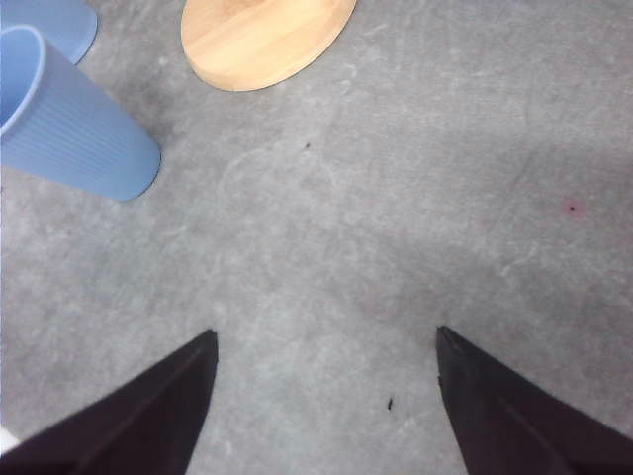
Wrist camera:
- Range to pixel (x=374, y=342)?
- about 23.8 cm
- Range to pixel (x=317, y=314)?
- about 25.5 cm
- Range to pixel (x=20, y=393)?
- about 31.8 cm
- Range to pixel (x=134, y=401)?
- about 8.5 cm
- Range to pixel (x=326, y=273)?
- about 26.0 cm
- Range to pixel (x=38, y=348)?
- about 32.5 cm
